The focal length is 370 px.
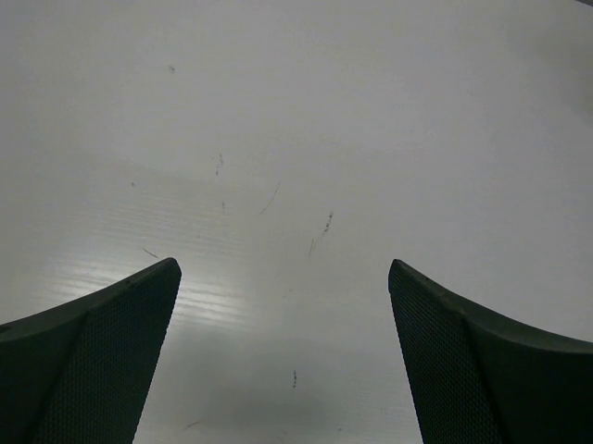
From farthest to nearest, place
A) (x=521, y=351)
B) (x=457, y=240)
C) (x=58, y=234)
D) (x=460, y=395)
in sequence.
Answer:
1. (x=457, y=240)
2. (x=58, y=234)
3. (x=460, y=395)
4. (x=521, y=351)

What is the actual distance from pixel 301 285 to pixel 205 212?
9.8cm

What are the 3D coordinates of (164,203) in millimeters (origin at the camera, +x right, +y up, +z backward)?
(-105, 17, -288)

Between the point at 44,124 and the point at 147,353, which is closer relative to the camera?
the point at 147,353

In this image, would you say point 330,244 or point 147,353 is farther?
point 330,244

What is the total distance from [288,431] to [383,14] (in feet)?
1.395

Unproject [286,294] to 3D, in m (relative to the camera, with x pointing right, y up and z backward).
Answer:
(-0.008, -0.055, -0.291)

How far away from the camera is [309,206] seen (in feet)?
1.036

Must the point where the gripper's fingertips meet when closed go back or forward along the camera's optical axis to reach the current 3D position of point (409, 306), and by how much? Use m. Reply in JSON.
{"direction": "back", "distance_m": 0.023}

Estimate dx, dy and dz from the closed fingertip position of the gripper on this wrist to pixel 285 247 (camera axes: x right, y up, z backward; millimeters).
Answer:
(-3, -2, -152)

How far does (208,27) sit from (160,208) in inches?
7.37

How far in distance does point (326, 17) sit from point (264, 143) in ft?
0.563

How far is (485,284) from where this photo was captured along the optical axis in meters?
0.336

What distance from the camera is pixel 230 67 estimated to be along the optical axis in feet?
1.105

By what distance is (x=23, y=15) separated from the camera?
30.6 cm

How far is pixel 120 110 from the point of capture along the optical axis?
302 millimetres

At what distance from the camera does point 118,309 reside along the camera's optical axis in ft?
0.337

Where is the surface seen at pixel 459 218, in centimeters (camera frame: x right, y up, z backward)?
(15.7, 0.6, -34.9)

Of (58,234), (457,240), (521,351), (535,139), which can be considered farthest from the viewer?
(535,139)

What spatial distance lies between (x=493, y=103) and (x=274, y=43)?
0.826 ft

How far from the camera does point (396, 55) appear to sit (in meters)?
0.390

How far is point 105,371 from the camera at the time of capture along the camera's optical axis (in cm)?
9.6

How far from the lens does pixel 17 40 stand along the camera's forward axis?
29.9 centimetres

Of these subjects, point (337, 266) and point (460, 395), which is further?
point (337, 266)

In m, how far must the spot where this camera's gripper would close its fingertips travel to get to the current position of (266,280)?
0.144

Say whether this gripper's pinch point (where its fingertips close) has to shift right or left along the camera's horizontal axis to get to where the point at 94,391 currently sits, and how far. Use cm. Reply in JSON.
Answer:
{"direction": "left", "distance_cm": 4.5}

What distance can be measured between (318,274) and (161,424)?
15.6 cm
